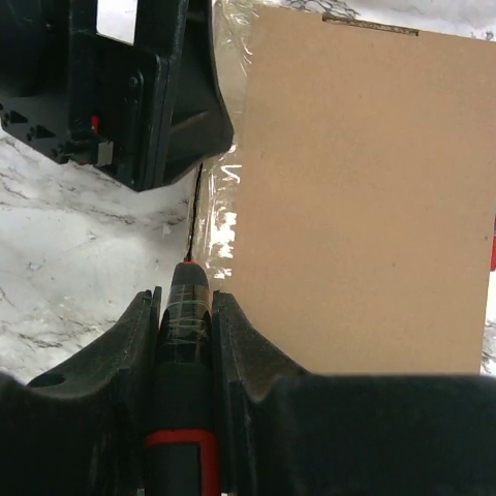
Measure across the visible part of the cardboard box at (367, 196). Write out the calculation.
Actual span ≈ 17.7 cm
Opposite edges: (202, 181), (494, 209)
Apparent span = √((494 - 202)² + (209 - 181)²) = 293 px
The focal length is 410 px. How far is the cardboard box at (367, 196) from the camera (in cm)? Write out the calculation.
Depth = focal length × actual span / apparent span = 410 × 17.7 / 293 = 24.8 cm
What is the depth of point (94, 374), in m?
0.077
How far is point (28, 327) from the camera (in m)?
0.282
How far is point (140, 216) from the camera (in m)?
0.288
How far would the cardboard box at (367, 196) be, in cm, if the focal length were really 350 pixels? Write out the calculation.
Depth = focal length × actual span / apparent span = 350 × 17.7 / 293 = 21.1 cm
